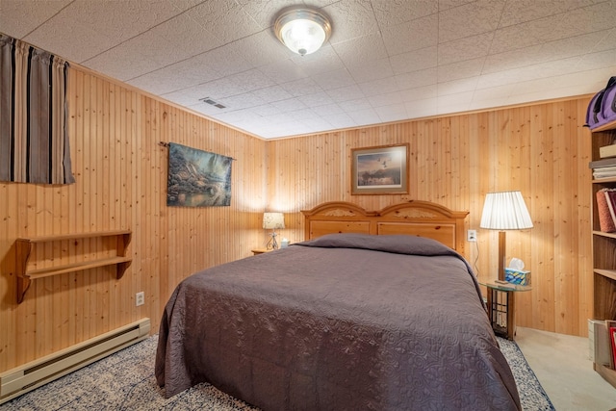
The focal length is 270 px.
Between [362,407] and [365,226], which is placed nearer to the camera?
[362,407]

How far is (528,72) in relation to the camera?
85.8 inches

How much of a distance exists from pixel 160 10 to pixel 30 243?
169 centimetres

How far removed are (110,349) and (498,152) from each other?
420 cm

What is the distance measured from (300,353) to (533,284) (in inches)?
110

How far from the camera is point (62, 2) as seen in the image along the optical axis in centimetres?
144

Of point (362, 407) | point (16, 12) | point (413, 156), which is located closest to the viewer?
point (362, 407)

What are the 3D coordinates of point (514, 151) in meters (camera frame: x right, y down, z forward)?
(2.21, -0.58, 2.87)

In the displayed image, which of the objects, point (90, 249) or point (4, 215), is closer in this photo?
point (4, 215)

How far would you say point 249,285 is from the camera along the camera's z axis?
165 centimetres

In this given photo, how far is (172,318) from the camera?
1746 mm

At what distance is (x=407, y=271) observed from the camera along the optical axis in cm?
194

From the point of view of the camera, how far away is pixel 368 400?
117 cm

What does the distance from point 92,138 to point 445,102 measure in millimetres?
3309

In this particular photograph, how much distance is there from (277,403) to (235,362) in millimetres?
329

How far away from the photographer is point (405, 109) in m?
2.99

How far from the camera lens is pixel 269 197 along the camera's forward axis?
4.30 m

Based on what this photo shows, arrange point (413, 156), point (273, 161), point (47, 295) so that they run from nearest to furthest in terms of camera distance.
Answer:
point (47, 295) → point (413, 156) → point (273, 161)

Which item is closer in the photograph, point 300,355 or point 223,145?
point 300,355

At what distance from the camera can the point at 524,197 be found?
2824 mm

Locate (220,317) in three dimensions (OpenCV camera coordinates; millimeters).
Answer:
(-527, 676, 1619)

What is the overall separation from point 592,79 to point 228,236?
403 centimetres

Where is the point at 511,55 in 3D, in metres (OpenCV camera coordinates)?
(1.47, -1.09, 1.94)
